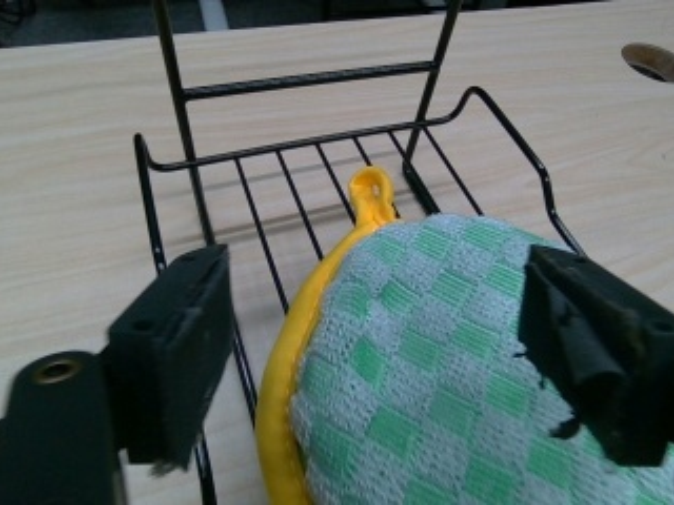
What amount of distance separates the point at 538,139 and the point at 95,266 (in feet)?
0.797

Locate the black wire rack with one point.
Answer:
(331, 163)

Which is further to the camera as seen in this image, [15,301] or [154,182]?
[154,182]

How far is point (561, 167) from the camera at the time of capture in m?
0.256

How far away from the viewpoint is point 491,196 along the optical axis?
23.8 centimetres

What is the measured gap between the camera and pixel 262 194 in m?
0.223

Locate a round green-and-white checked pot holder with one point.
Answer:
(462, 369)

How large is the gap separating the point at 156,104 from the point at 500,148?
0.636 feet

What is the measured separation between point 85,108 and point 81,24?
1.445 m

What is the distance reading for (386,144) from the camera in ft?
0.820

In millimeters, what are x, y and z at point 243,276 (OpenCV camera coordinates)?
(-40, 10, 197)

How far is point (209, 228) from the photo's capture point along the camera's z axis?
20.2 centimetres

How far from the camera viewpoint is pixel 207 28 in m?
1.433

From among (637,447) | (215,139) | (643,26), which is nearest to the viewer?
(637,447)

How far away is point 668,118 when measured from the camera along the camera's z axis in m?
0.293

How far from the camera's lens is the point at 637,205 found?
0.246m

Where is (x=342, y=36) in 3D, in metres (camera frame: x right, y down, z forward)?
(0.003, -0.146, 0.308)

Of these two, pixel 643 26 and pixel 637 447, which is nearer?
pixel 637 447

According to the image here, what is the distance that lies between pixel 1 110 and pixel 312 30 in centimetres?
19.0
